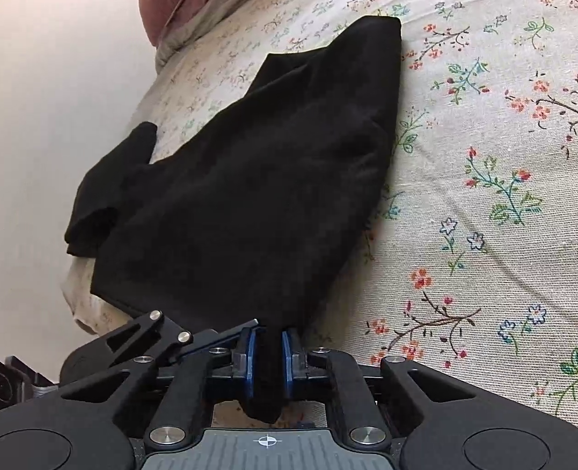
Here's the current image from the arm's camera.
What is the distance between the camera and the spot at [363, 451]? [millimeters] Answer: 52 millimeters.
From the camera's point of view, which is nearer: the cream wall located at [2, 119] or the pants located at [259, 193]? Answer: The pants is nearer.
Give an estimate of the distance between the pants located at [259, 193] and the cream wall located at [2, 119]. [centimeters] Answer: About 156.6 centimeters apart.
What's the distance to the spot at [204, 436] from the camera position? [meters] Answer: 0.055 meters or so.
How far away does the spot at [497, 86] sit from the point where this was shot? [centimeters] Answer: The camera is 16.5 centimeters from the spot at [497, 86].
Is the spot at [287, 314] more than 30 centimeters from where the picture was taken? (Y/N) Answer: N
